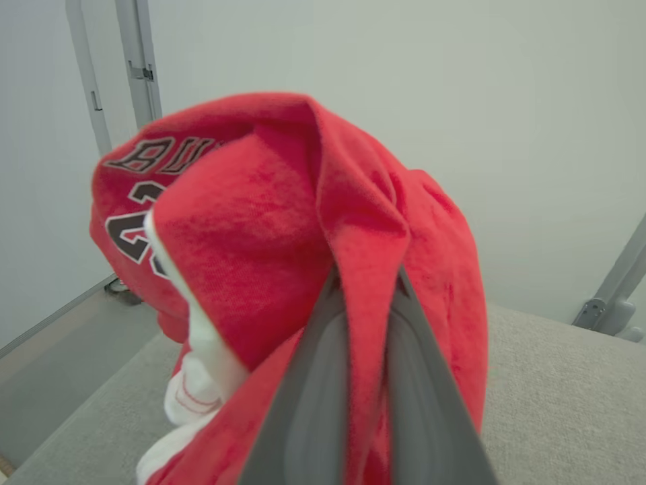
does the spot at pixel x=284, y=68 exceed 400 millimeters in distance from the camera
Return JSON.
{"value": true}
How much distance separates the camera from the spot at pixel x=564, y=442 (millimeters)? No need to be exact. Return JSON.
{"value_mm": 234}
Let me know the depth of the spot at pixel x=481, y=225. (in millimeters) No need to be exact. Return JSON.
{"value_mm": 602}
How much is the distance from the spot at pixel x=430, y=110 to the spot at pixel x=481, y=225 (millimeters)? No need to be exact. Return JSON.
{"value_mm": 237}
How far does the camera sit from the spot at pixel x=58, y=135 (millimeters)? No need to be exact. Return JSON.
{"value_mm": 603}
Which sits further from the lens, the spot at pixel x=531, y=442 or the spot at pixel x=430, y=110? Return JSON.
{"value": "spot at pixel x=430, y=110"}
